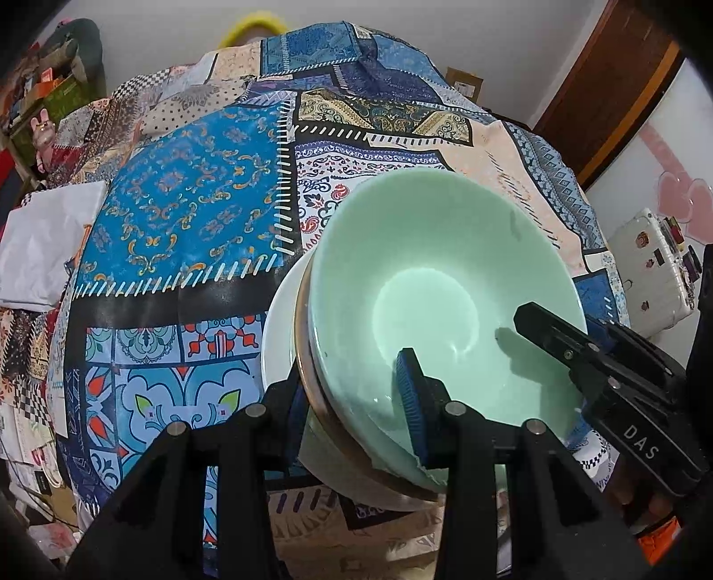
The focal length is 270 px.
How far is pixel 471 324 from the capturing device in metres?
0.151

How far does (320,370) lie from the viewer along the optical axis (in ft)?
0.272

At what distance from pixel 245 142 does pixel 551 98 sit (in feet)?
7.980

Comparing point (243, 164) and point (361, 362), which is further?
point (243, 164)

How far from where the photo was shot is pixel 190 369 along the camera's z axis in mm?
159

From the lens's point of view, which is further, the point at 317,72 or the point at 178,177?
the point at 317,72

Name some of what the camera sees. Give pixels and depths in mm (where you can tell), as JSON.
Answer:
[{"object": "mint-green bowl", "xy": [446, 286], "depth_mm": 155}, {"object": "plate", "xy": [279, 330], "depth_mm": 147}, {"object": "brown-edged dish", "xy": [308, 384], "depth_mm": 90}, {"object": "patchwork quilt", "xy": [178, 223], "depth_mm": 202}, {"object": "white cloth", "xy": [45, 241]}]

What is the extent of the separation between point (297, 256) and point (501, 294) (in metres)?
0.140

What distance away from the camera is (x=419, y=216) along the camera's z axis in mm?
137

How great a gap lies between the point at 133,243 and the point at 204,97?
0.405m

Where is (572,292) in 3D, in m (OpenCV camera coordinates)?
(0.124, 0.002, 0.123)

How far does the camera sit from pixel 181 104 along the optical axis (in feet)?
1.197

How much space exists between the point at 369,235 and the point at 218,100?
1.703 ft

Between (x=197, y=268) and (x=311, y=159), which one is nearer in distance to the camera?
(x=197, y=268)

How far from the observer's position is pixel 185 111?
0.375 meters

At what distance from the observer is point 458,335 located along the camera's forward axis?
14.6 centimetres

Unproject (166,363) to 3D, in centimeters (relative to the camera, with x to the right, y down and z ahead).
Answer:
(-13.7, 5.4, 15.6)

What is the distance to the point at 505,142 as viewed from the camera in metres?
0.339
